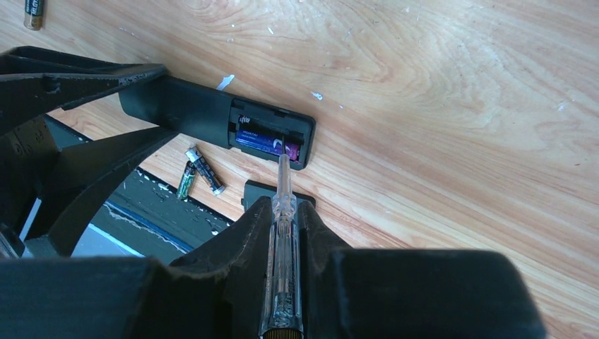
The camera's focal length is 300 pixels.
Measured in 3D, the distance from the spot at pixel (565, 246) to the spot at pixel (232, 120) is 215 mm.
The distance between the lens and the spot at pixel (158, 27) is 201 mm.
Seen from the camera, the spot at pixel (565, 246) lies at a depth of 175 mm.
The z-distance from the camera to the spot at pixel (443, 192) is 185 mm.
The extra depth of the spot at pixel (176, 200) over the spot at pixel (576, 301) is 93 mm.
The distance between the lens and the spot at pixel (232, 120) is 201 mm.
